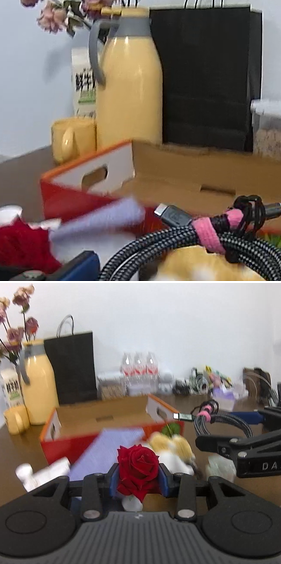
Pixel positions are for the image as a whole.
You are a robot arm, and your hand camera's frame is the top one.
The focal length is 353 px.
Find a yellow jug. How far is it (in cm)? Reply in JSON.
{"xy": [131, 87], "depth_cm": 65.3}
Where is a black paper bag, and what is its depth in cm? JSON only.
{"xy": [207, 78], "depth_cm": 72.6}
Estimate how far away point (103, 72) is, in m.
0.64
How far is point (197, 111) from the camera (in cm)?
75.2
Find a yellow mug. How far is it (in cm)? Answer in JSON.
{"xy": [72, 139], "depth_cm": 64.1}
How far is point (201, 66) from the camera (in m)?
0.72
